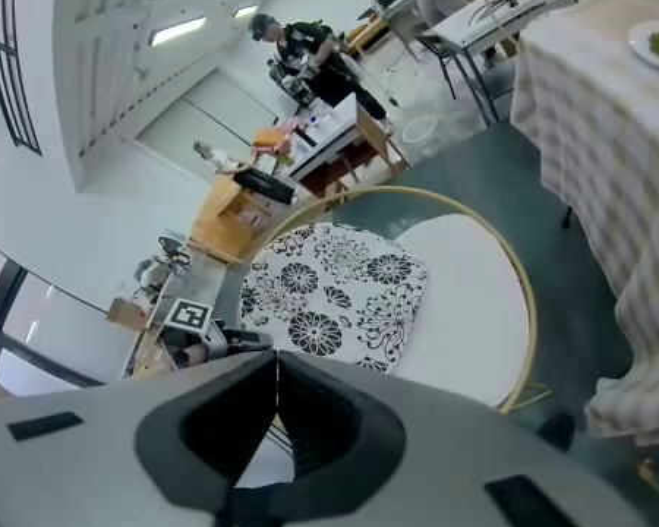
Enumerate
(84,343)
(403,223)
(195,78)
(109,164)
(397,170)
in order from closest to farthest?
(403,223) → (397,170) → (84,343) → (109,164) → (195,78)

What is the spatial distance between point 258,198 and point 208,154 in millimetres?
883

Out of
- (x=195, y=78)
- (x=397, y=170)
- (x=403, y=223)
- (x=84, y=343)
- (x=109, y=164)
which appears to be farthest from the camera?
(x=195, y=78)

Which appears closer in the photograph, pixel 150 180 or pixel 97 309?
pixel 97 309

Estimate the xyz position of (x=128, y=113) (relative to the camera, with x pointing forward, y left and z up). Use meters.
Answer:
(2.074, 3.023, 2.368)

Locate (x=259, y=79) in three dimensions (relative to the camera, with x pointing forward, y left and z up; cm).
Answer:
(410.6, 145.8, 442.1)

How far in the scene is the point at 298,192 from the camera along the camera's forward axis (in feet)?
9.496

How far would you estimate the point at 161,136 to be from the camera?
8.654ft

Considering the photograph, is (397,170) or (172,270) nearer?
(397,170)

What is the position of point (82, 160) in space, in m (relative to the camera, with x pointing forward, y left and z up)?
(1.609, 3.224, 1.374)

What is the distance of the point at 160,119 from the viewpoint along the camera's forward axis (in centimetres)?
262.9

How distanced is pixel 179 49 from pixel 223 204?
113.14 inches

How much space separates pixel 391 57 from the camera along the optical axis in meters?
2.715

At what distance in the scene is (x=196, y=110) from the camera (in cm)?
318.8

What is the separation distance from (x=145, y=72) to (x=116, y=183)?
1551 mm

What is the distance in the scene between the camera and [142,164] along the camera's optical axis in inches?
90.59

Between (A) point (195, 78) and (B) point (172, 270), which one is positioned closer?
(B) point (172, 270)

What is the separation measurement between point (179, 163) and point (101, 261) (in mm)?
1988

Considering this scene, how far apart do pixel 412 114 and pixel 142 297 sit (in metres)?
3.337

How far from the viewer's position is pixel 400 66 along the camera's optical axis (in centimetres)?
243.3

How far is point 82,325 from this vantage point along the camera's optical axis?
160.1 centimetres

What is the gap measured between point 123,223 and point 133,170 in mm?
837

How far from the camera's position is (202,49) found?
2782 mm
